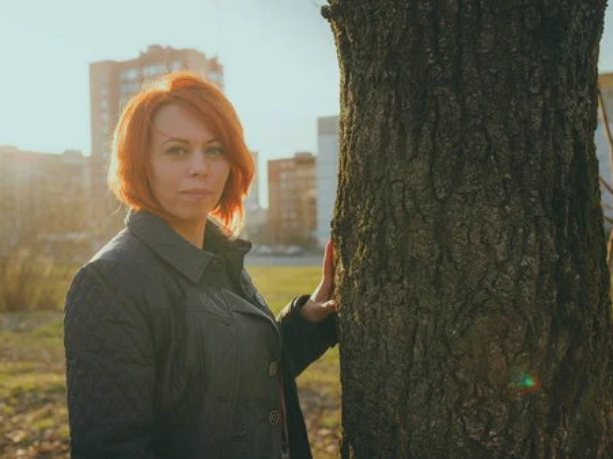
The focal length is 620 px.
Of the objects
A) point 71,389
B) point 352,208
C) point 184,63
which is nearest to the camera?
point 71,389

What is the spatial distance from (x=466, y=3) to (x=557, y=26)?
0.24 metres

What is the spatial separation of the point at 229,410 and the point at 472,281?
2.45 ft

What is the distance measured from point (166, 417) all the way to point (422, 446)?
0.70 meters

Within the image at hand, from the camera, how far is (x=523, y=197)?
158 centimetres

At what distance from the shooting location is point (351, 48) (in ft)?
5.88

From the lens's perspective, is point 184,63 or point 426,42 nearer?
point 426,42

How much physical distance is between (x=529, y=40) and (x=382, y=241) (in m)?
0.63

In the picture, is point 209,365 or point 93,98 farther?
point 93,98

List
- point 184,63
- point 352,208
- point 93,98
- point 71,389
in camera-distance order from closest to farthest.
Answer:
point 71,389
point 352,208
point 184,63
point 93,98

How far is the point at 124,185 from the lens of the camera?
1842 mm

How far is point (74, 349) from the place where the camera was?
153cm

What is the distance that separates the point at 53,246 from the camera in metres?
13.1

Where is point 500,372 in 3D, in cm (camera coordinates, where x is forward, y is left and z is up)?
(159, -49, -36)

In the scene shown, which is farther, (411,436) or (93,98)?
(93,98)

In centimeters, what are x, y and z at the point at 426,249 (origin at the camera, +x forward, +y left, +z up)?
(164, -31, -5)

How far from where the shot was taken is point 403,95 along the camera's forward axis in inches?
65.4

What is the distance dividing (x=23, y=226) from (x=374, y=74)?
41.2 ft

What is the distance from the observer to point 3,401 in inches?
226

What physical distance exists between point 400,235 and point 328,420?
13.1 feet

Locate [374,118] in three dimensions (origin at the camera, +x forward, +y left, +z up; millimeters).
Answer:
(1726, -188, 308)

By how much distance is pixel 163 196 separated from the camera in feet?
6.03

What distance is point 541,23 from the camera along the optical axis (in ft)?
5.23
